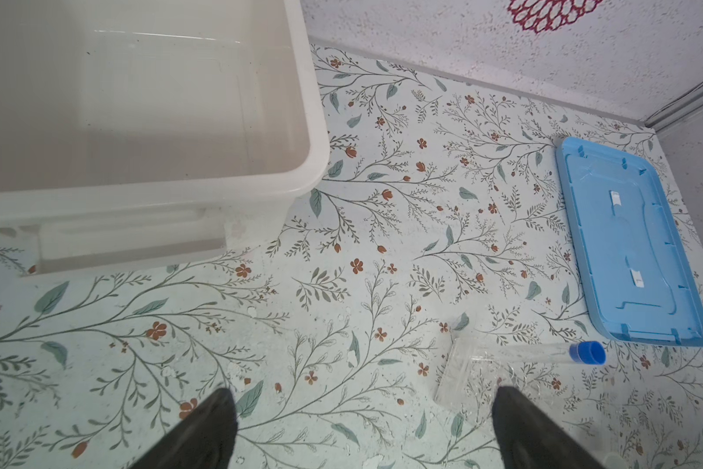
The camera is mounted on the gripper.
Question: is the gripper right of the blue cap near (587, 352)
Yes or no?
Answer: no

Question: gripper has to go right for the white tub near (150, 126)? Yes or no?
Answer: no

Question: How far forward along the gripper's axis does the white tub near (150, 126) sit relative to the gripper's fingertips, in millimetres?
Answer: I'd say 297mm.

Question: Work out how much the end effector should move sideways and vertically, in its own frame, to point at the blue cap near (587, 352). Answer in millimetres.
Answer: Move the gripper 163mm to the right and 81mm down.

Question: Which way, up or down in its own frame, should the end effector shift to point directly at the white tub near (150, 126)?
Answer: It's up in the gripper's frame.

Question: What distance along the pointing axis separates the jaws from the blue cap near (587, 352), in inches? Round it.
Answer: Around 4in to go.

